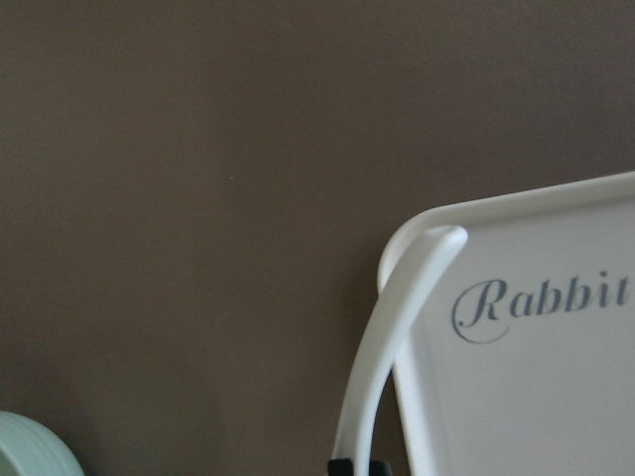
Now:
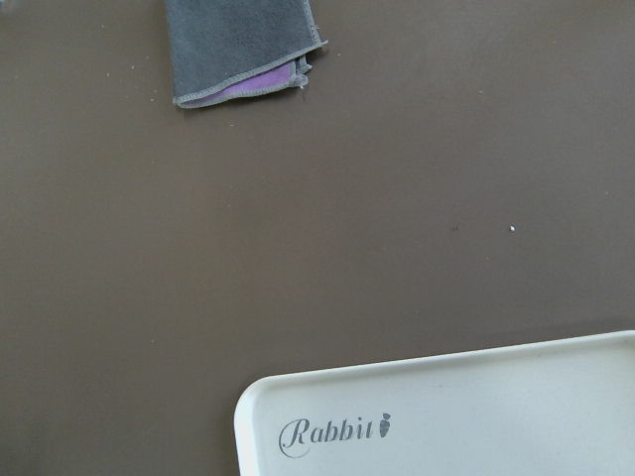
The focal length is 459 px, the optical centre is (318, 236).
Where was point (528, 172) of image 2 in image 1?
out of view
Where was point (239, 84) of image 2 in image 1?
out of view
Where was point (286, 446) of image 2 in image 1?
[465, 326]
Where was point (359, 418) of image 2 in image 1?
[603, 274]
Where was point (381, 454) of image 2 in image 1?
out of view
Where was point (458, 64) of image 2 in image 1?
out of view
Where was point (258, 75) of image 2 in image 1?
out of view
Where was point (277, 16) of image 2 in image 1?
out of view
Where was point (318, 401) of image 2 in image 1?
[524, 248]
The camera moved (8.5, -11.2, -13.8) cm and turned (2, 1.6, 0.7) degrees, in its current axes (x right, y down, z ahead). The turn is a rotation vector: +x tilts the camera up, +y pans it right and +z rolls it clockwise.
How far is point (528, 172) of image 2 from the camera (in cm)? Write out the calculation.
In image 1: out of view, so can't triangulate
Estimated depth ~ 32.2 cm
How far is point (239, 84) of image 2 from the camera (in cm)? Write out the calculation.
In image 1: out of view, so can't triangulate
Estimated depth ~ 38.1 cm
